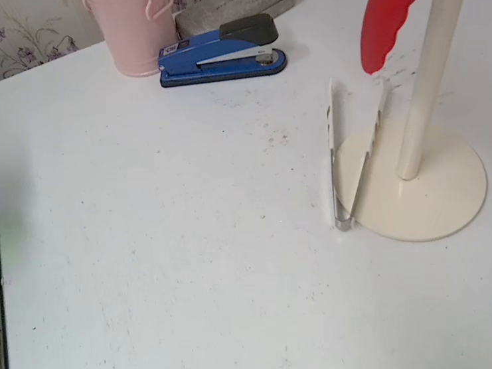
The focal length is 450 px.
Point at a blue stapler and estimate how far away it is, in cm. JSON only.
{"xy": [186, 68], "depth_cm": 53.9}
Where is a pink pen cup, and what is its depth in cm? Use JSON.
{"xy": [129, 7], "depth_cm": 50.4}
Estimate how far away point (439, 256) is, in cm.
37.7
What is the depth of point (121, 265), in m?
0.411
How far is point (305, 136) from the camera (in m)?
0.478
